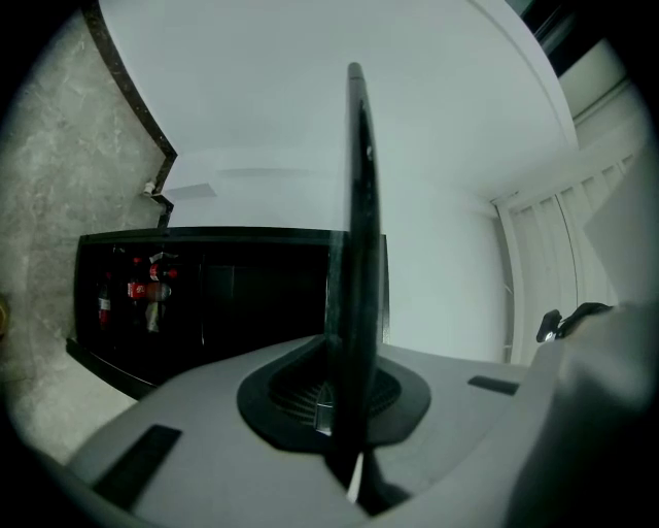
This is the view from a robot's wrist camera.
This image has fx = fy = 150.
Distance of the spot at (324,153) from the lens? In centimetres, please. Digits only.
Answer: 73.3
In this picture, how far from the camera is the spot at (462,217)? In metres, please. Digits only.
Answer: 0.981
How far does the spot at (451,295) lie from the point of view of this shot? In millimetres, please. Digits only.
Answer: 840
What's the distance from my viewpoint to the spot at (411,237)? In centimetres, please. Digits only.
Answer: 84.5
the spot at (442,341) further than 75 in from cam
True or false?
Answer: False.
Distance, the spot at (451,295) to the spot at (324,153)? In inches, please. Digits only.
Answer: 44.9
